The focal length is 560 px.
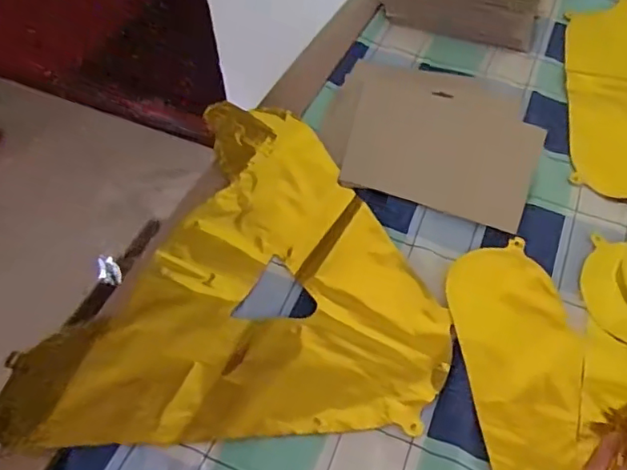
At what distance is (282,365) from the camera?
0.473m

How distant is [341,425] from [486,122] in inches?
14.74

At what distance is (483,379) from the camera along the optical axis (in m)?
0.450

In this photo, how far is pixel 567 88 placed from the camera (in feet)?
2.158

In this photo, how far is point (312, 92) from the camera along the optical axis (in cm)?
67.3

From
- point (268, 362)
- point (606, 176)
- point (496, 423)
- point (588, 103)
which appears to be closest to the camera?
point (496, 423)

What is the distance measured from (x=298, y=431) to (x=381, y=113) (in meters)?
0.369

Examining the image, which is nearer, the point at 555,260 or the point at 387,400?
the point at 387,400

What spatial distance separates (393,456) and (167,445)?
17.3cm

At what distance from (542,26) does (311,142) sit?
386mm

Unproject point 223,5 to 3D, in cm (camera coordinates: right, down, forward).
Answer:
(-18.4, -48.1, 118.4)

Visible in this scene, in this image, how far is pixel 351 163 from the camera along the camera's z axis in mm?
596

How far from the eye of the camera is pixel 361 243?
0.526 metres

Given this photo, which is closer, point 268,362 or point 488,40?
point 268,362

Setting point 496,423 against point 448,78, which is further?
point 448,78

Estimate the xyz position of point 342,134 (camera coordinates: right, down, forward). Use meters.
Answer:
(0.033, -0.114, 0.624)

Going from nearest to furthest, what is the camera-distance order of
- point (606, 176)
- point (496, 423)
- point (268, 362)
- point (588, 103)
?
point (496, 423) → point (268, 362) → point (606, 176) → point (588, 103)

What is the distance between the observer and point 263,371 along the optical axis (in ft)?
1.552

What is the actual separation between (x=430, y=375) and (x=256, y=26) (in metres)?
1.016

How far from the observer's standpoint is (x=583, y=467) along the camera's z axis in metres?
0.416

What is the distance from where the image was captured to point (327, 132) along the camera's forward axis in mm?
622

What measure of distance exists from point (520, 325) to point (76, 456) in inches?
14.35

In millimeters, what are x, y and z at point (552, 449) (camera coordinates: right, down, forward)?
(188, 169, 420)
